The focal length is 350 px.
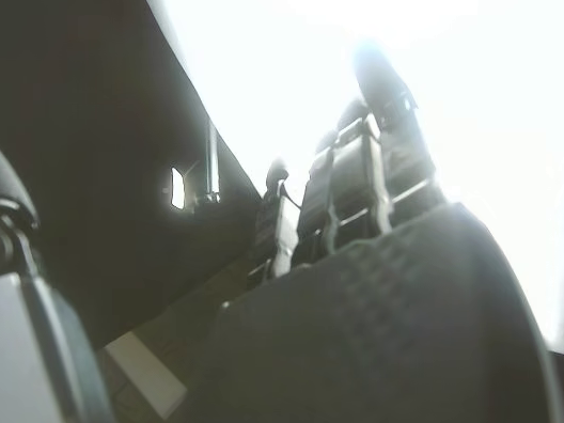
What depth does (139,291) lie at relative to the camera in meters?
1.080

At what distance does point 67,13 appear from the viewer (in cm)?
64.4

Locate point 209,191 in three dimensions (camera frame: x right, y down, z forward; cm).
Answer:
(-13.5, -3.7, 66.6)

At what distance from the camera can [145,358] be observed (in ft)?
6.838

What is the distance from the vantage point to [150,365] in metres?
2.068

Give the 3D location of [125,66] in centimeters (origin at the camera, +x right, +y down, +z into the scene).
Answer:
(-31.2, -29.0, 72.3)

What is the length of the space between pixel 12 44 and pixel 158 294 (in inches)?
29.04

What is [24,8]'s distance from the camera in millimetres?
619

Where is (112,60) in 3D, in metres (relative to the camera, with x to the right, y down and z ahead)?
(-0.332, -0.297, 0.709)

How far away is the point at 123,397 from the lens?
2.016 m

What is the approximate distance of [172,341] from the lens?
2.099 metres

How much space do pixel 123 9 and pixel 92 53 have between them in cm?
10.5

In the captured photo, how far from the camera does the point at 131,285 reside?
1057mm

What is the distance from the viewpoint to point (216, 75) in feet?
1.969
